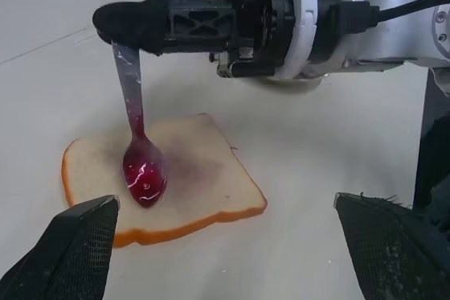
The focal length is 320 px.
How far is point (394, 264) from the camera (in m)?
0.072
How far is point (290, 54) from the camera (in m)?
0.171
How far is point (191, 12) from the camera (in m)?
0.159
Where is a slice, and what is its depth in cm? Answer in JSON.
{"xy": [210, 191], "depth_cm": 23.5}
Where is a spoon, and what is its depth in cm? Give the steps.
Position in the image: (144, 174)
Edges: (127, 47), (148, 207)
Apparent span = sqrt((148 - 127)**2 + (207 - 47)**2) = 161 px
Real span ~ 10.0 cm
Depth = focal length * real span / apparent span = 320 * 10.0 / 161 = 19.9 cm
